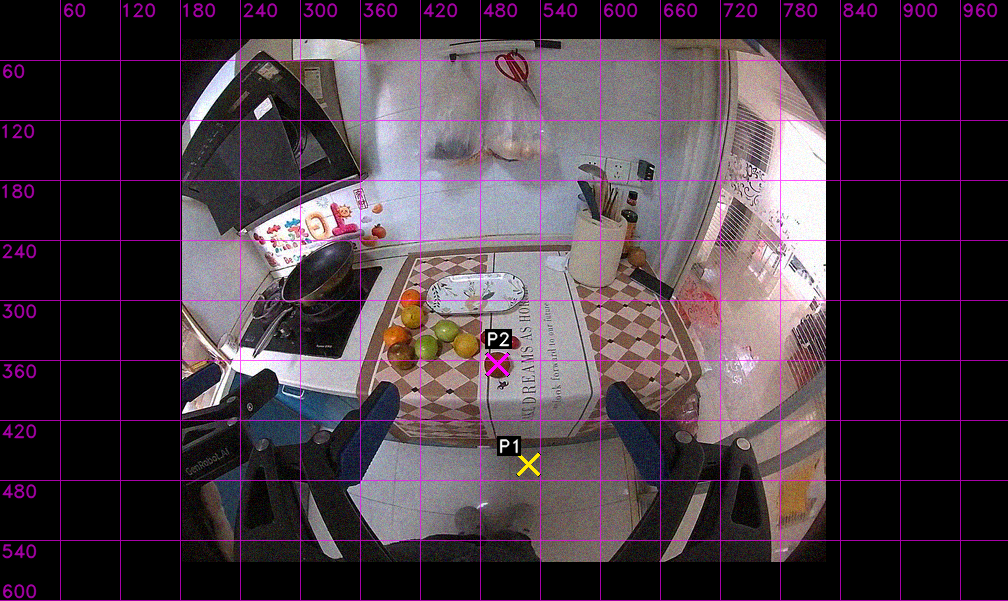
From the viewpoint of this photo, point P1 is 103.5 cm away.
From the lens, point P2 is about 51.0 cm away.
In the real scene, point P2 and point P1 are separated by 83.1 cm, point to point.
